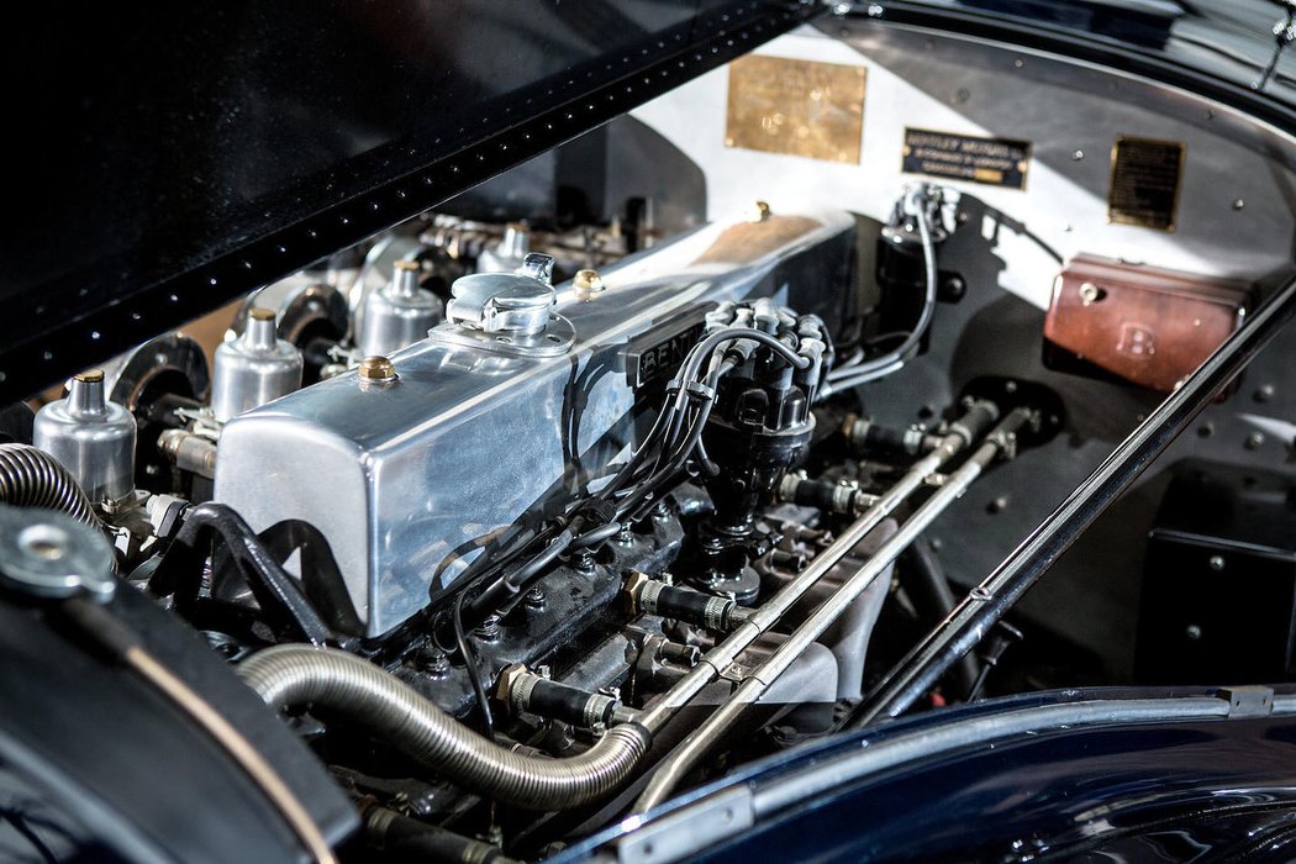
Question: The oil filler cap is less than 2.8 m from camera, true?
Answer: Yes

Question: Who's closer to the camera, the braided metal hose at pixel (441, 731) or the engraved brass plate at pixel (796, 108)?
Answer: The braided metal hose

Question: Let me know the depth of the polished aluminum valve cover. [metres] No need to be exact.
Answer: Around 1.6 m

